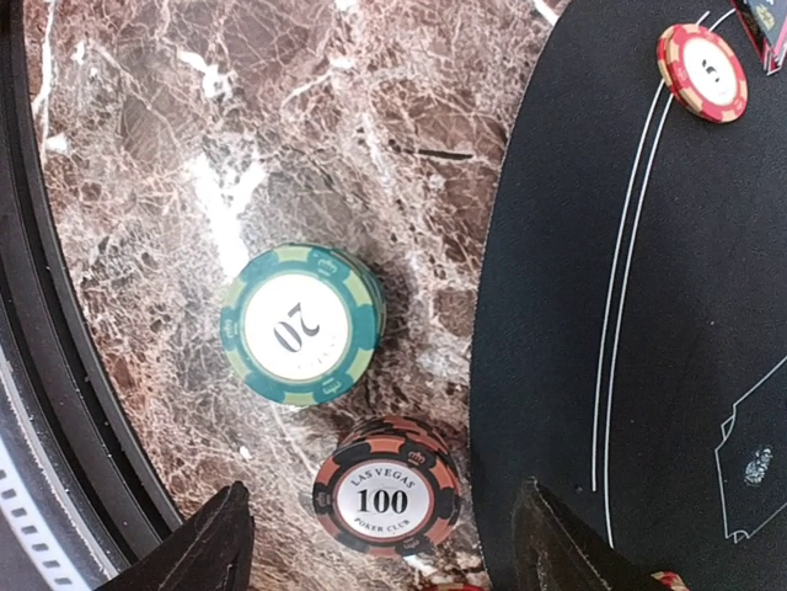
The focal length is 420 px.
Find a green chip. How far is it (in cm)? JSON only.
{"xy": [301, 310], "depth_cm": 10.0}
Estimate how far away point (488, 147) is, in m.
0.125
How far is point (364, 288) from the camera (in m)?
0.100
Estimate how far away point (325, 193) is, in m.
0.128
